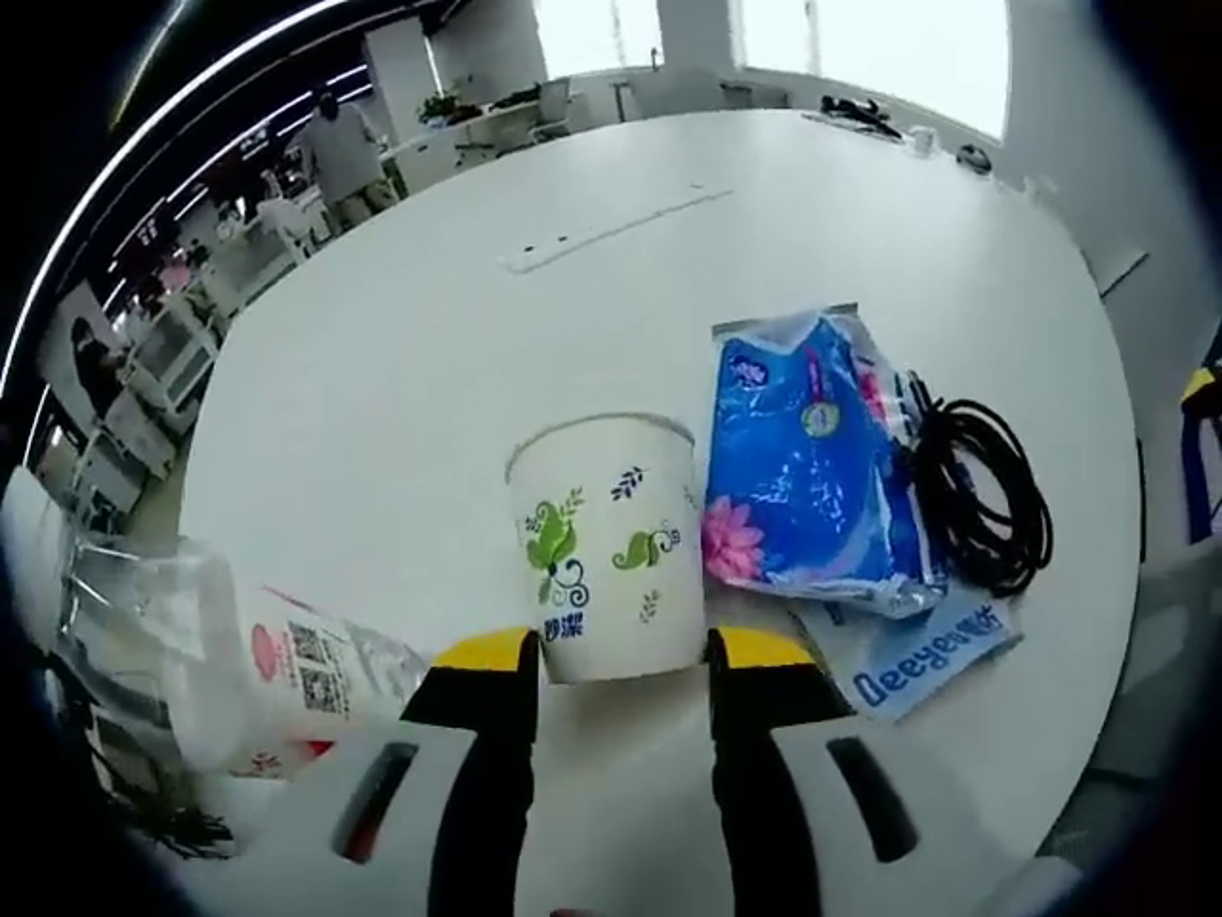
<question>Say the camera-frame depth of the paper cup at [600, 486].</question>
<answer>11.4 cm.</answer>
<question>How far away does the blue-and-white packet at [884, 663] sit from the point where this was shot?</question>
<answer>11.1 cm, roughly.</answer>
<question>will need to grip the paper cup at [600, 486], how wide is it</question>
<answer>I'd estimate 5.5 cm.</answer>
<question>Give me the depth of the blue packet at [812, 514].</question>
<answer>Depth: 14.0 cm.</answer>
